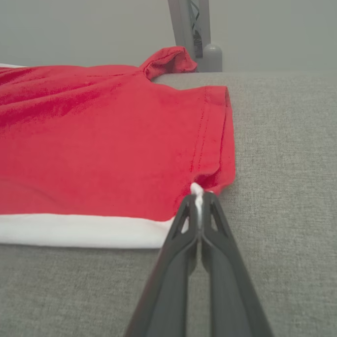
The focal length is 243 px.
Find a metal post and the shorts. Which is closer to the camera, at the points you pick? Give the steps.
Metal post: pixel (185, 21), depth ~ 43.8 cm
Shorts: pixel (78, 140), depth ~ 18.0 cm
Comparison: 18.0 < 43.8
Answer: shorts
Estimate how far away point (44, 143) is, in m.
0.181
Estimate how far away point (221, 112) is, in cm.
18.3
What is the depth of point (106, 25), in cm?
45.1
